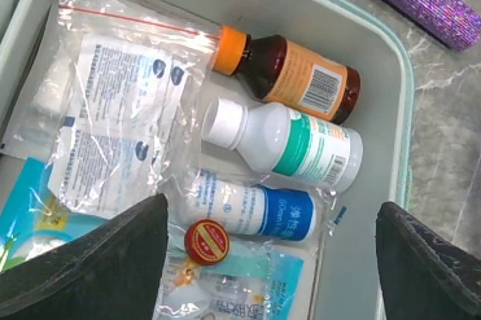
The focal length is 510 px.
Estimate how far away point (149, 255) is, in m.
0.131
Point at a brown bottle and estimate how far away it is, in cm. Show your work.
Position in the image: (280, 70)
Opposite edges: (218, 52), (358, 95)
Span in the image = √((358 − 218)² + (95 − 52)²) = 146 px
True span ≈ 9.8 cm
Depth = focal length × true span ÷ span in the image = 510 × 9.8 ÷ 146 = 34.2 cm
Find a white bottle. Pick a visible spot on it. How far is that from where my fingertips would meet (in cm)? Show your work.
Where the fingertips would meet: at (271, 211), depth ≈ 14.9 cm
White bottle: at (280, 140), depth ≈ 30.9 cm
Forward = object depth − fingertip depth = 30.9 − 14.9 = 16.0 cm
Right of the fingertips ≈ 0.0 cm
Down from the fingertips ≈ -2.4 cm
Straight-line distance = √(forward² + right² + down²) = √(16.0² + 0.0² + (-2.4)²) = 16.2 cm
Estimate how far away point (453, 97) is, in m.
0.463
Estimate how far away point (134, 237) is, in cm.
11.8
